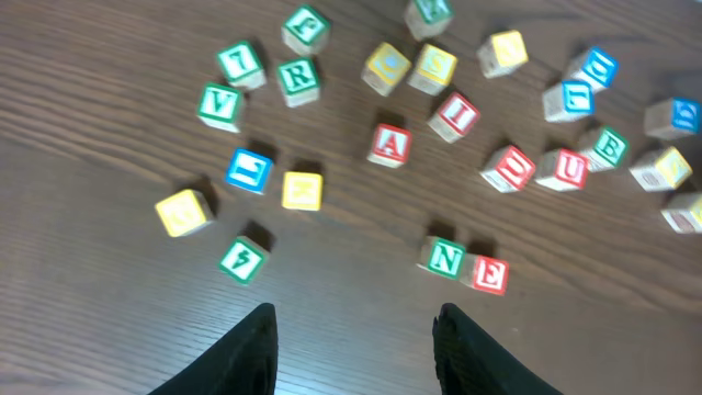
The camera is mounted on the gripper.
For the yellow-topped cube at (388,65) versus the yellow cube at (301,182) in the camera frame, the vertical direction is up.
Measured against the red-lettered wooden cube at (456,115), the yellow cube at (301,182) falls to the left in the image.
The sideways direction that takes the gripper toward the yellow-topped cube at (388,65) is right.
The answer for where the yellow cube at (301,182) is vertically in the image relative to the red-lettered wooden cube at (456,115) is down.
